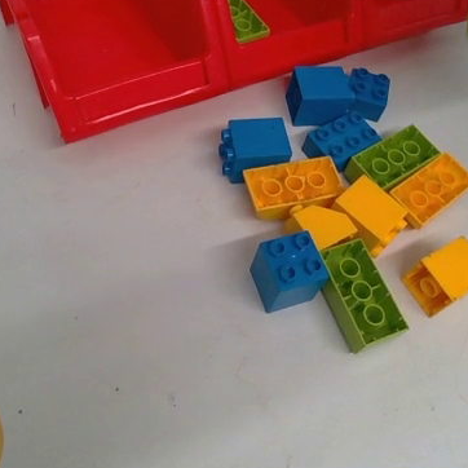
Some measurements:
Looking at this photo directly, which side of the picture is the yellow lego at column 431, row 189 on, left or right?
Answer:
right
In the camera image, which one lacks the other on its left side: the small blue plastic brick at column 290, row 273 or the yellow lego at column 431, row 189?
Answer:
the small blue plastic brick
